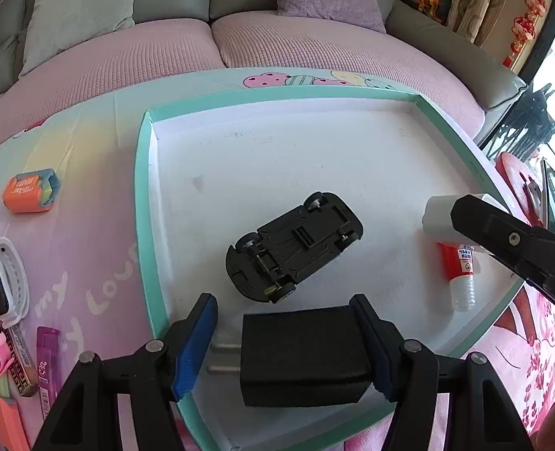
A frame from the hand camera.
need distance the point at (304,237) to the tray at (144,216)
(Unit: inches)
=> Around 3.3 in.
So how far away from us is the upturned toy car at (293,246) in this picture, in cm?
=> I'd estimate 11.8 cm.
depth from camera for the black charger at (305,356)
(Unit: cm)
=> Roughly 8.7 cm.
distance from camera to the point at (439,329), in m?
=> Roughly 0.128 m from the viewpoint.
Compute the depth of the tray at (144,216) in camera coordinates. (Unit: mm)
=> The depth is 117 mm.
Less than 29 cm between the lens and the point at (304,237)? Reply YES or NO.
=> YES
